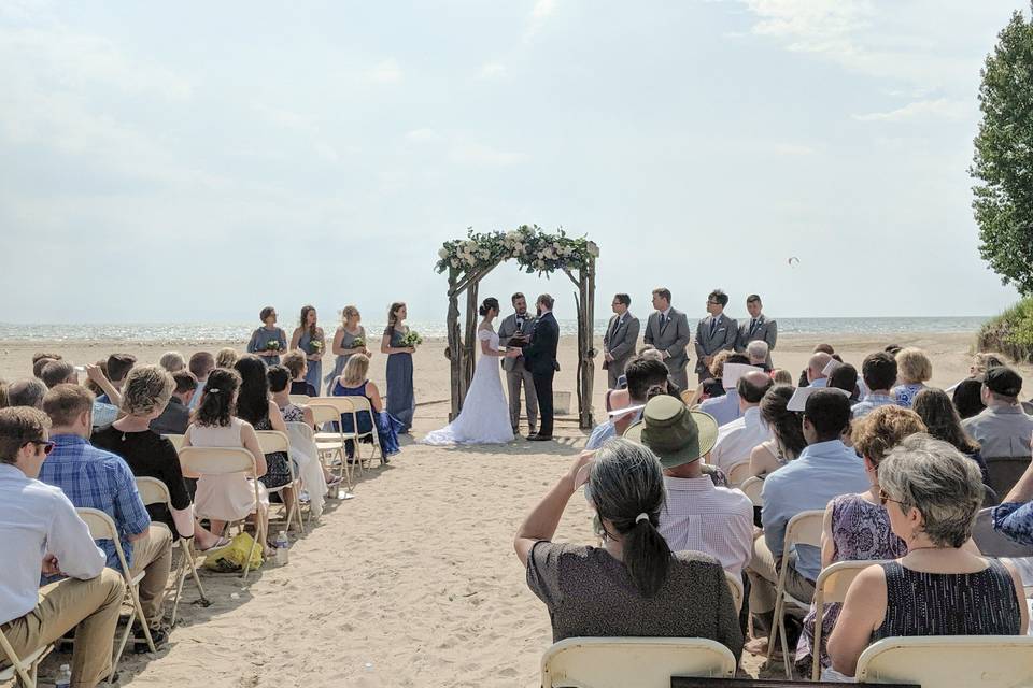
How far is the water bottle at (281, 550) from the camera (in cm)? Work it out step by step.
Edge pixels: (281, 530), (280, 566)
Physical size ≈ 26.2 cm
Size in pixels = √((281 − 280)² + (566 − 530)²) = 36 px
Focal length ≈ 880 px
Depth = focal length × physical size / size in pixels = 880 × 26.2 / 36 = 640.4 cm
